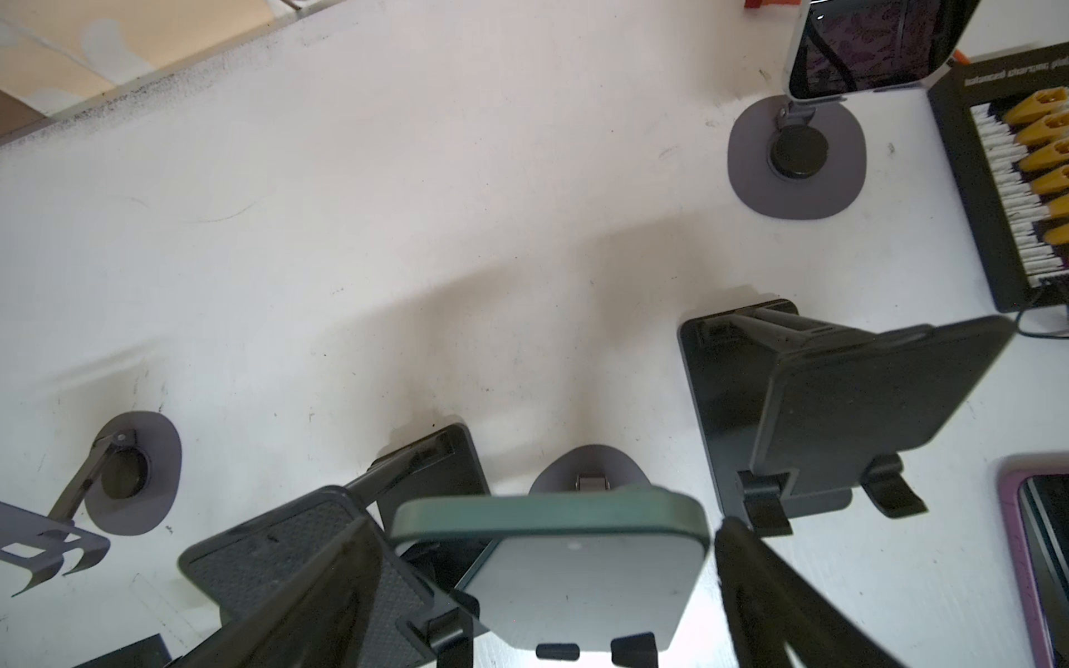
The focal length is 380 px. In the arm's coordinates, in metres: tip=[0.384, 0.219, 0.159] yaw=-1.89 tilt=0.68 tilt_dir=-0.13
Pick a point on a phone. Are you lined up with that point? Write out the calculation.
Phone: at (863, 45)
Where the gripper would land if lowered vertically: (543, 537)
Offset right in the picture: about 0.137 m
Offset up in the picture: about 0.179 m
Picture right, in the arm's axes = (cos(yaw), sin(yaw)) = (cos(-1.89), sin(-1.89)) = (-0.314, -0.949)
Picture up, in the arm's axes = (-sin(yaw), cos(yaw)) = (0.949, -0.314)
Move = offset right * picture right + offset up * picture up = 0.137 * (-0.314, -0.949) + 0.179 * (0.949, -0.314) = (0.127, -0.186) m
New position = tip + move = (0.384, 0.219) + (0.127, -0.186) = (0.511, 0.033) m
Distance to move = sqrt(0.127^2 + (-0.186)^2) = 0.225 m
Lined up (within 0.02 m)? 0.225 >= 0.02, so no
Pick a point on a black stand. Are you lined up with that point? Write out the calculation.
Black stand: at (814, 397)
Where the gripper would land if lowered vertically: (543, 537)
Offset right in the picture: about 0.085 m
Offset up in the picture: about 0.032 m
Picture right, in the arm's axes = (cos(yaw), sin(yaw)) = (cos(-1.89), sin(-1.89)) = (-0.314, -0.949)
Picture up, in the arm's axes = (-sin(yaw), cos(yaw)) = (0.949, -0.314)
Move = offset right * picture right + offset up * picture up = 0.085 * (-0.314, -0.949) + 0.032 * (0.949, -0.314) = (0.004, -0.091) m
New position = tip + move = (0.384, 0.219) + (0.004, -0.091) = (0.388, 0.128) m
Distance to move = sqrt(0.004^2 + (-0.091)^2) = 0.091 m
Lined up (within 0.02 m)? 0.091 >= 0.02, so no
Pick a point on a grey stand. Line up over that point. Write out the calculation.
Grey stand: at (803, 198)
Where the gripper would land if lowered vertically: (543, 537)
Offset right in the picture: about 0.147 m
Offset up in the picture: about 0.151 m
Picture right, in the arm's axes = (cos(yaw), sin(yaw)) = (cos(-1.89), sin(-1.89)) = (-0.314, -0.949)
Picture up, in the arm's axes = (-sin(yaw), cos(yaw)) = (0.949, -0.314)
Move = offset right * picture right + offset up * picture up = 0.147 * (-0.314, -0.949) + 0.151 * (0.949, -0.314) = (0.097, -0.187) m
New position = tip + move = (0.384, 0.219) + (0.097, -0.187) = (0.481, 0.032) m
Distance to move = sqrt(0.097^2 + (-0.187)^2) = 0.211 m
Lined up before moving (within 0.02 m)? 0.211 >= 0.02, so no
